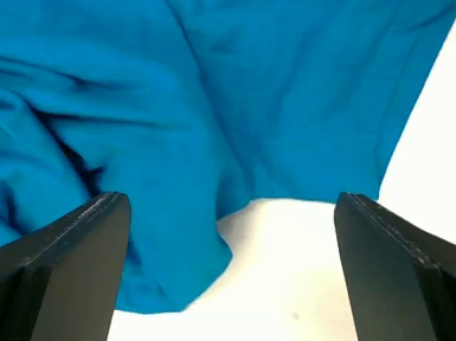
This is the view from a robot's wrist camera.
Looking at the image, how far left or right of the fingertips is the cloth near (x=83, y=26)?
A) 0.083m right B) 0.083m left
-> B
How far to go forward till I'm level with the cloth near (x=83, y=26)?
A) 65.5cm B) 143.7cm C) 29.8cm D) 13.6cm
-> D
